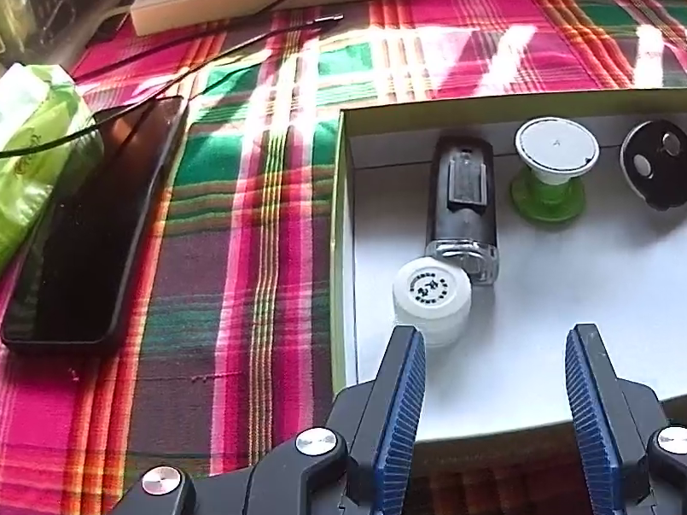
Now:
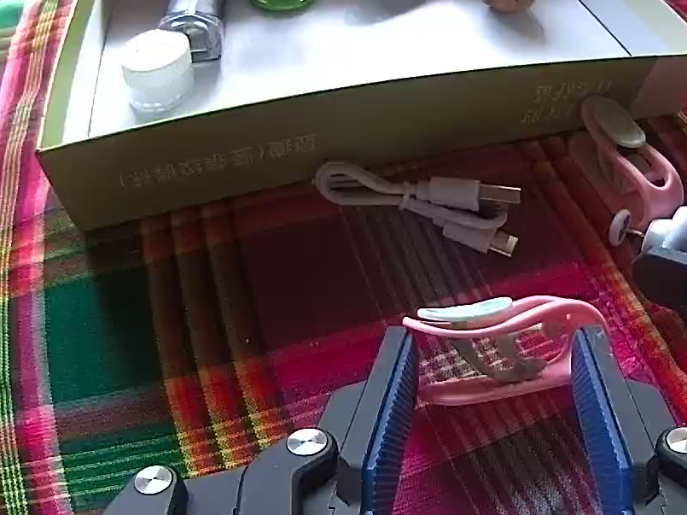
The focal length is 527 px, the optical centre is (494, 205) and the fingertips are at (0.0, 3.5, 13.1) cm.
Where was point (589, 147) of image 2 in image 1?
out of view
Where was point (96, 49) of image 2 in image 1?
[349, 255]
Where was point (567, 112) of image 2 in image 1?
out of view
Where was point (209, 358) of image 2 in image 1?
out of view
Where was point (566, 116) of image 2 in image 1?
out of view
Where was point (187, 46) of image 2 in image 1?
[468, 284]
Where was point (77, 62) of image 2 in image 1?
[342, 285]
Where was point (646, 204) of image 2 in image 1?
out of view
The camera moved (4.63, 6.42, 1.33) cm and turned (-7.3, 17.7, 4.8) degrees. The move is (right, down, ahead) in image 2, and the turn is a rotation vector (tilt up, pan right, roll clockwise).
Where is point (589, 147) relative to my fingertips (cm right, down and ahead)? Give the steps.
Match in image 1: out of view, so can't triangulate
Depth by eye ≈ 18.6 cm
Right of the camera = (x − centre x) × depth / focal length = (589 − 494) × 18.6 / 527 = 3.4 cm
Down from the camera = (y − centre y) × depth / focal length = (147 − 205) × 18.6 / 527 = -2.0 cm
From the fingertips = (right, down, depth) − fingertips = (3.4, -2.0, 18.6) − (0.0, 3.5, 13.1) = (3.4, -5.5, 5.5) cm
If I closed now, would that point be between the fingertips? no
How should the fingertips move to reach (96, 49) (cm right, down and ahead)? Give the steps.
Match in image 1: (349, 255)
Lens distortion: too large to triangulate
Depth by eye ≈ 15.9 cm
Right of the camera ≈ -15.9 cm
Down from the camera ≈ -6.2 cm
From the fingertips = (right, down, depth) − fingertips = (-15.9, -6.2, 15.9) − (0.0, 3.5, 13.1) = (-15.9, -9.7, 2.8) cm
If I closed now, would that point be between the fingertips? no
